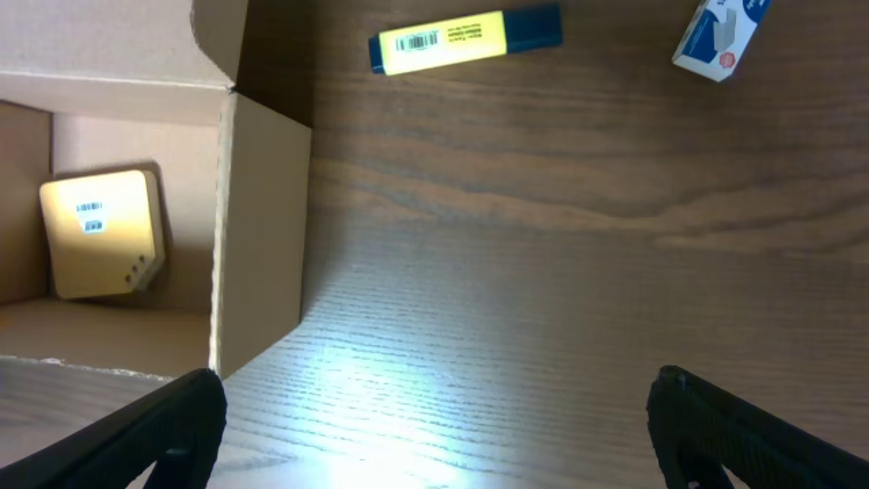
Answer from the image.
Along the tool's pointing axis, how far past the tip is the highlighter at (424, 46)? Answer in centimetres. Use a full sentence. The approach depth from the fingertips to the highlighter at (424, 46) is about 21.8 centimetres.
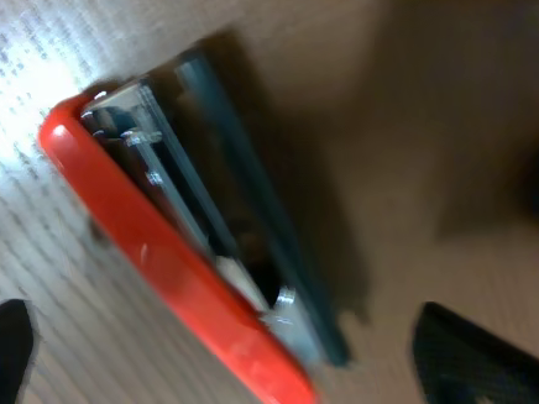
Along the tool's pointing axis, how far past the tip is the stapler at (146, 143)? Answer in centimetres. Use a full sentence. The approach depth from the fingertips to the stapler at (146, 143) is about 1.0 centimetres.
